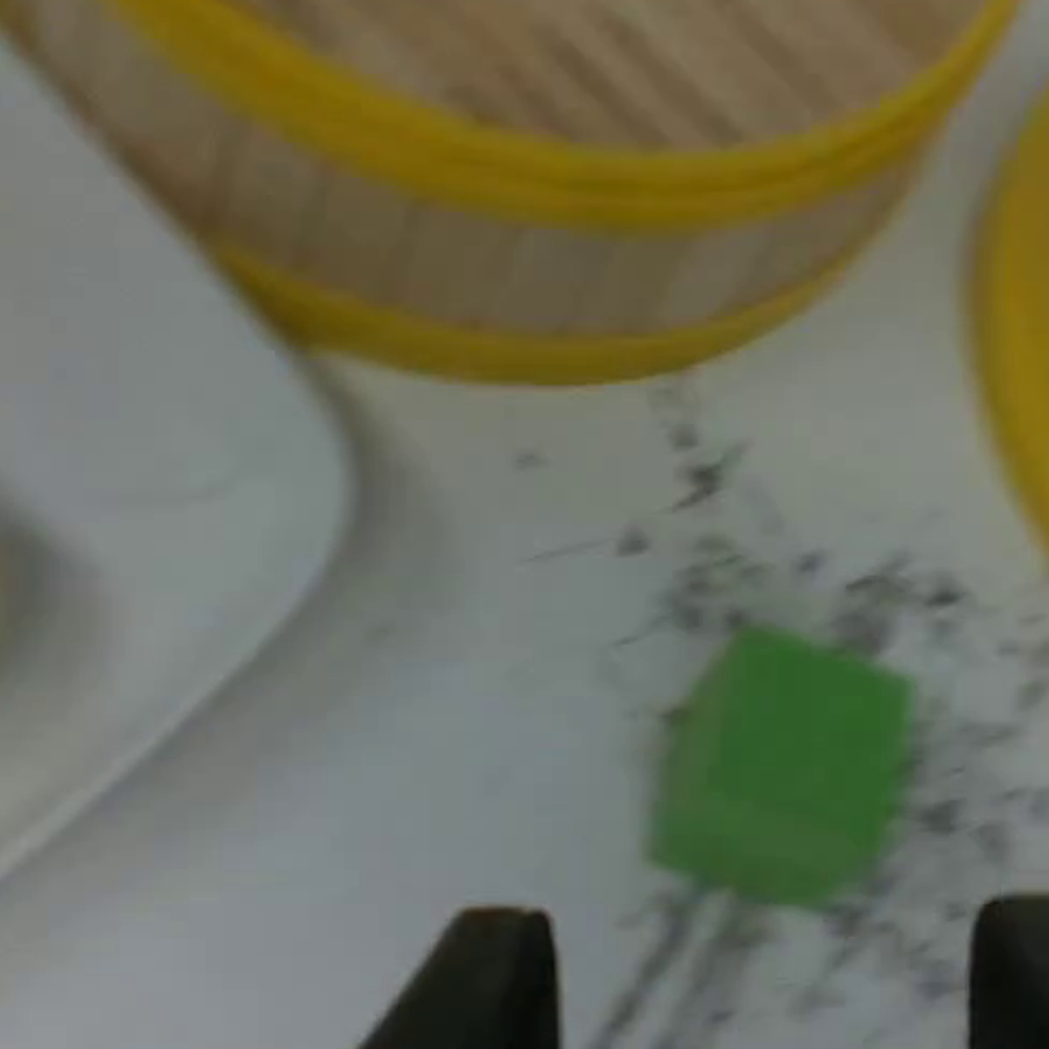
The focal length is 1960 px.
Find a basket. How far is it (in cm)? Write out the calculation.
Pixel: (518, 33)
Endpoints: (33, 55), (987, 55)
Size in the image = 987 - 33 = 954 px
Real size ~ 18.6 cm
Depth = focal length * real size / size in the image = 1960 * 18.6 / 954 = 38.2 cm
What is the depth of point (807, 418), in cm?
42.5
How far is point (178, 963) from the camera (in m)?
0.326
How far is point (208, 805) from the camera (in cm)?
34.1
